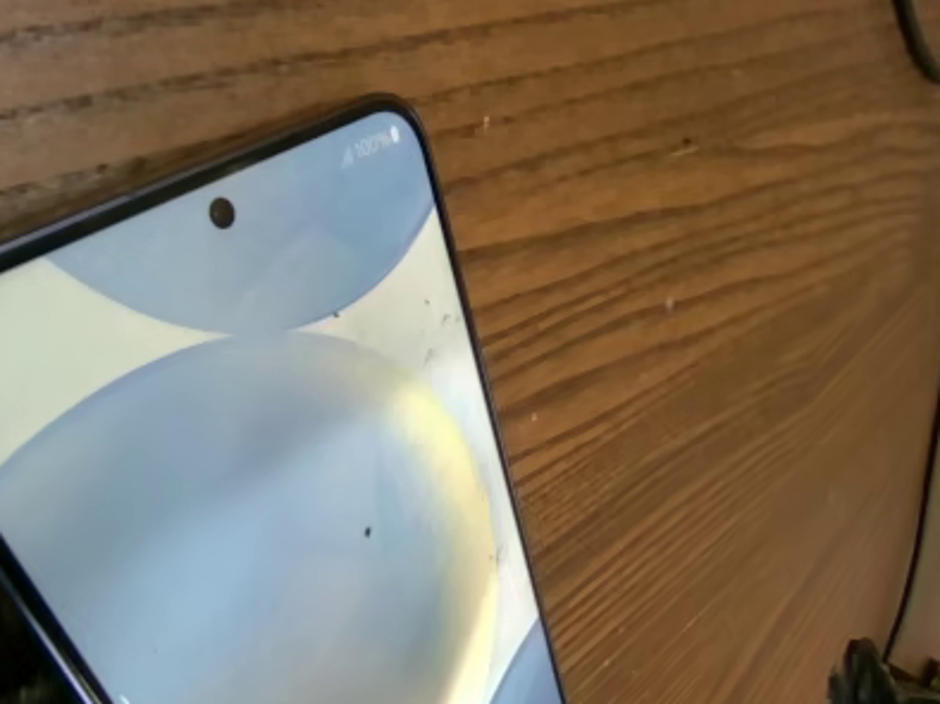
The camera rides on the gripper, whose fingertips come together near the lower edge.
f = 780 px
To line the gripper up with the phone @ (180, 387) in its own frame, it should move 3.5 centimeters to the left and 3.3 centimeters up.
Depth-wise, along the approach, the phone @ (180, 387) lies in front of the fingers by 1.6 centimeters.
